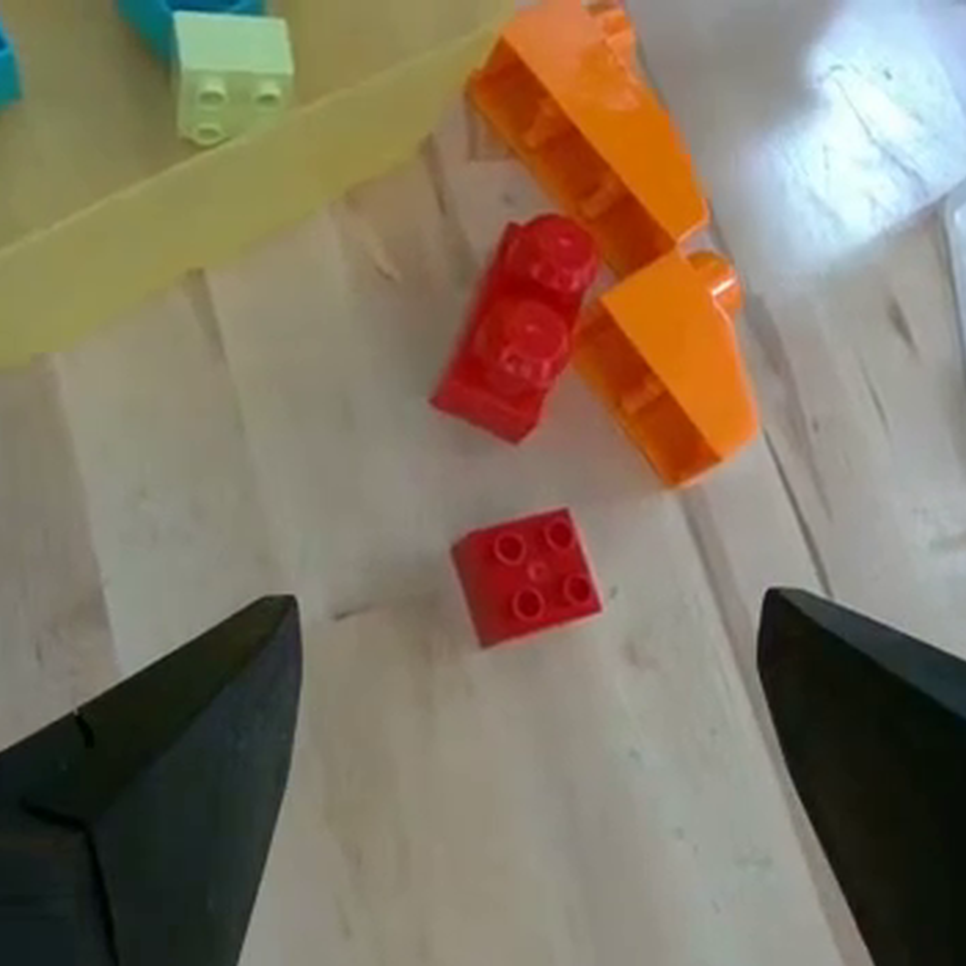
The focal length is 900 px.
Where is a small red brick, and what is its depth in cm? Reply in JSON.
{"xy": [527, 576], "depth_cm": 24.9}
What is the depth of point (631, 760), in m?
0.26
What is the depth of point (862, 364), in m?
0.34
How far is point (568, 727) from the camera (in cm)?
26.0
